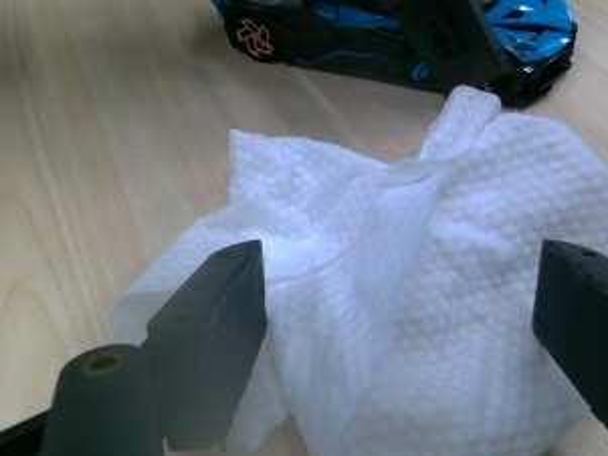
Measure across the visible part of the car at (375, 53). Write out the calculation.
Actual size ≈ 12.9 cm
Endpoints: (245, 53), (572, 53)
Size in pixels = 572 - 245 = 327 px
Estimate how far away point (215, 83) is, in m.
0.18
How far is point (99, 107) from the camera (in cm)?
17.8
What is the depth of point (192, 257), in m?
0.11
